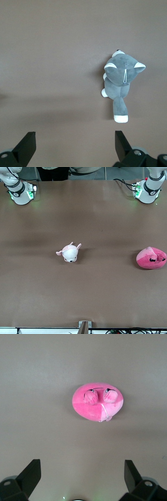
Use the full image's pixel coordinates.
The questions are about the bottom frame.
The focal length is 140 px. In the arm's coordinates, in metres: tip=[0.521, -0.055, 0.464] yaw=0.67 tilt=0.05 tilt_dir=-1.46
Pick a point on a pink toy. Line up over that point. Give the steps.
Pink toy: pixel (97, 401)
Where the gripper would land: (91, 418)
Gap right in the image ≈ 0.025 m
Gap up in the image ≈ 0.065 m
Image right, in the arm's axes = (cos(yaw), sin(yaw)) = (cos(0.67), sin(0.67)) = (0.784, 0.621)
Image up, in the arm's axes = (-sin(yaw), cos(yaw)) = (-0.621, 0.784)
Move = gap right * image right + gap up * image up = 0.025 * (0.784, 0.621) + 0.065 * (-0.621, 0.784) = (-0.021, 0.066) m
Target = tip + move = (0.521, -0.055) + (-0.021, 0.066) = (0.500, 0.011) m
Length of the move = sqrt((-0.021)^2 + 0.066^2) = 0.069 m
Lined up to begin with (within 0.02 m)? 0.069 >= 0.02, so no
